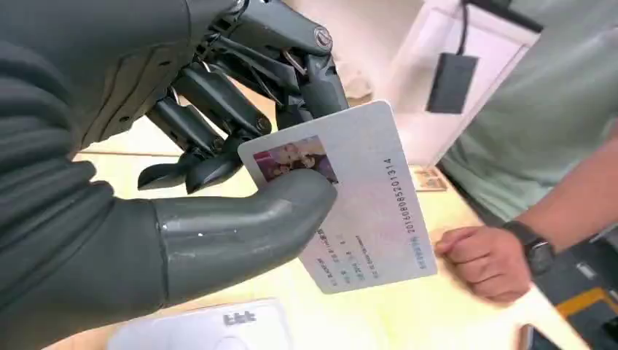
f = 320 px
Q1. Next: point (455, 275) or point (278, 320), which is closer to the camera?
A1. Going with point (278, 320).

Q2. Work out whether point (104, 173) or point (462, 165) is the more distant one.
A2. Point (462, 165) is further away.

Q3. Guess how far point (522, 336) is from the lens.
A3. Around 347 mm.

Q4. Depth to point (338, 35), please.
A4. Its depth is about 770 mm.

